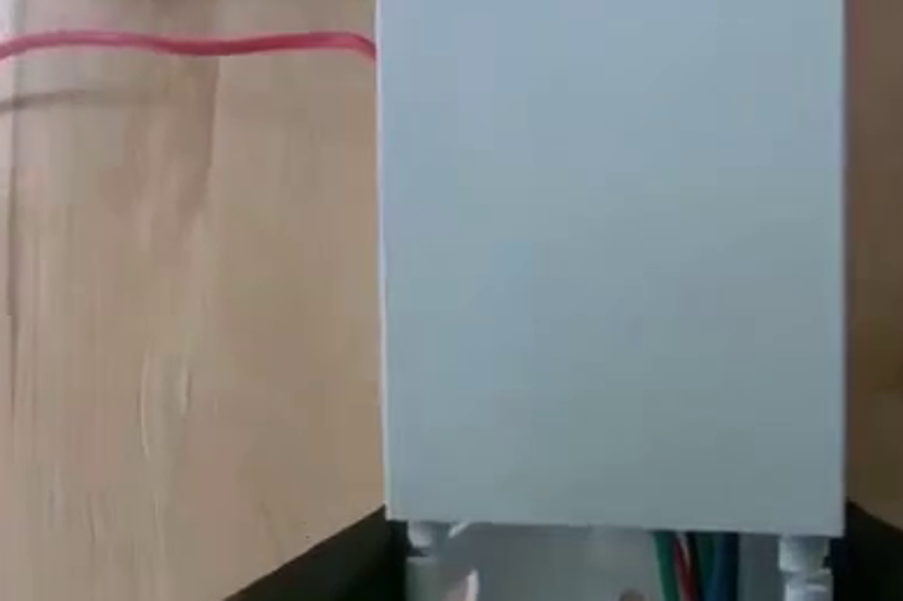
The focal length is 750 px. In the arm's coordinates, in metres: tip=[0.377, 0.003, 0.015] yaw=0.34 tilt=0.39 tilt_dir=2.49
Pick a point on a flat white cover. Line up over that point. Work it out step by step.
Flat white cover: pixel (616, 247)
Where the gripper would land: (621, 516)
Gap right in the picture ≈ 0.004 m
Gap up in the picture ≈ 0.037 m
Picture right, in the arm's axes = (cos(yaw), sin(yaw)) = (cos(0.34), sin(0.34)) = (0.943, 0.333)
Picture up, in the arm's axes = (-sin(yaw), cos(yaw)) = (-0.333, 0.943)
Move = gap right × picture right + gap up × picture up = 0.004 × (0.943, 0.333) + 0.037 × (-0.333, 0.943) = (-0.009, 0.036) m
Target = tip + move = (0.377, 0.003) + (-0.009, 0.036) = (0.368, 0.039) m
Length of the move = √((-0.009)² + 0.036²) = 0.037 m
Lined up before the move (within 0.02 m)? 0.037 ≥ 0.02, so no
